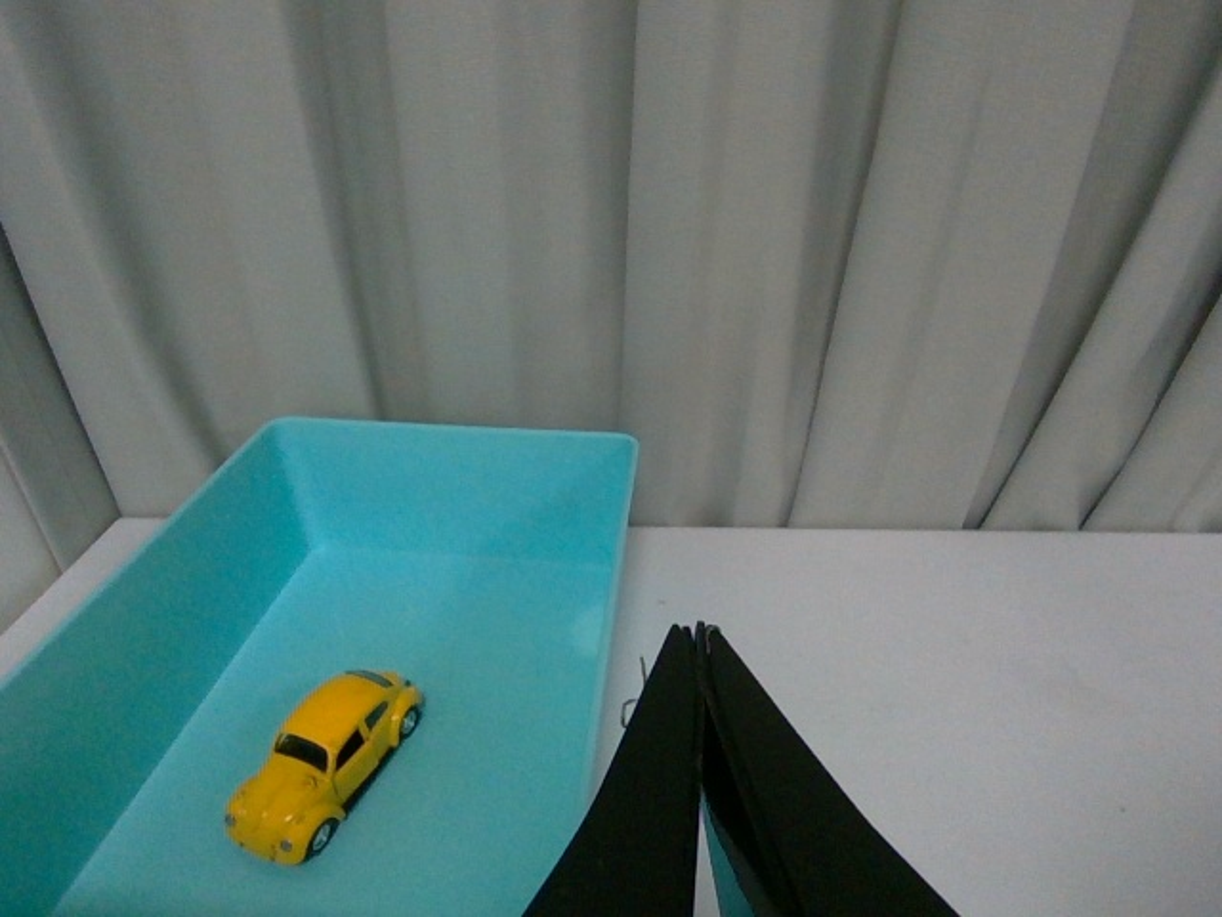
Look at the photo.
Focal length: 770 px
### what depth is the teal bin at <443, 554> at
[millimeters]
532 millimeters.

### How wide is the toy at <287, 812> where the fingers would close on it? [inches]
1.8 inches.

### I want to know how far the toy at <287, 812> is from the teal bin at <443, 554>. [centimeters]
22.2 centimeters.

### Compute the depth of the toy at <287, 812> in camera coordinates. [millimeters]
331 millimeters.

